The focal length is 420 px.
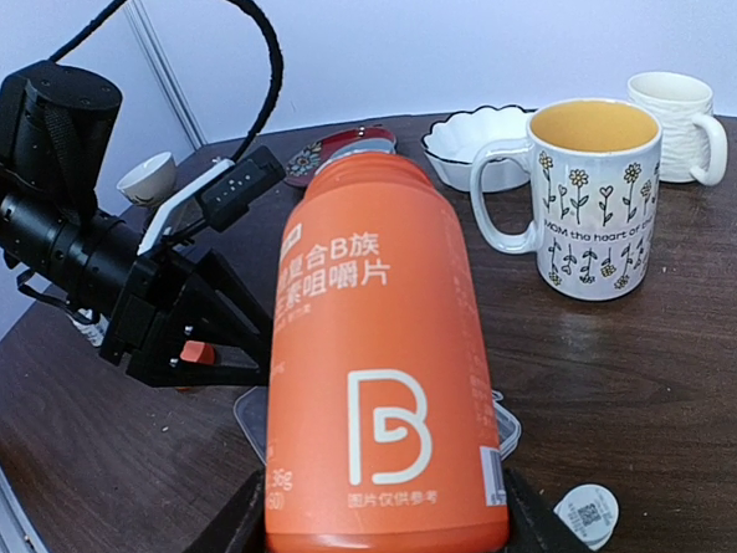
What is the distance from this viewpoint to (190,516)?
0.236 m

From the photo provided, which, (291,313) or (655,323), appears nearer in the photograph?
(291,313)

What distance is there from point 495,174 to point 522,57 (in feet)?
0.887

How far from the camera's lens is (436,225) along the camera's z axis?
101mm

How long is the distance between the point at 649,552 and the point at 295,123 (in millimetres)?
815

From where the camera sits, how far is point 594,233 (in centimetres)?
22.6

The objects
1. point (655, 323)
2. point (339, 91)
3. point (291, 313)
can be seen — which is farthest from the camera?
point (339, 91)

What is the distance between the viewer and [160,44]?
761 mm

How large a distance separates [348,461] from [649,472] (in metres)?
0.202

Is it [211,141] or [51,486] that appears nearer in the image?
[51,486]

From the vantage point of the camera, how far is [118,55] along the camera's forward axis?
710 millimetres

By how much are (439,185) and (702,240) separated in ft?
0.893

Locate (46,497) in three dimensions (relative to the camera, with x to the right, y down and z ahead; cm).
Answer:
(-29.2, 20.2, 26.9)

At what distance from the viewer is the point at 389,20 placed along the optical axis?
0.557m

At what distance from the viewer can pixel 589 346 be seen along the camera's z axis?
24.6 cm

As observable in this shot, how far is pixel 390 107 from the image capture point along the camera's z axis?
0.664 meters

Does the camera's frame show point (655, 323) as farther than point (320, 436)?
Yes

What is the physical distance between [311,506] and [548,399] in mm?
207

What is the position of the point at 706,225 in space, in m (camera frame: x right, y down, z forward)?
(0.290, -0.042, 0.279)

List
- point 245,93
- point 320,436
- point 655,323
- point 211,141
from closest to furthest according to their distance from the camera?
1. point 320,436
2. point 655,323
3. point 245,93
4. point 211,141

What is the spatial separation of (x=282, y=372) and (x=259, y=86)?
0.790m

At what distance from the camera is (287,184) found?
523 millimetres

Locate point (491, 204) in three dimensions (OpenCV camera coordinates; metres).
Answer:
(0.118, -0.069, 0.389)
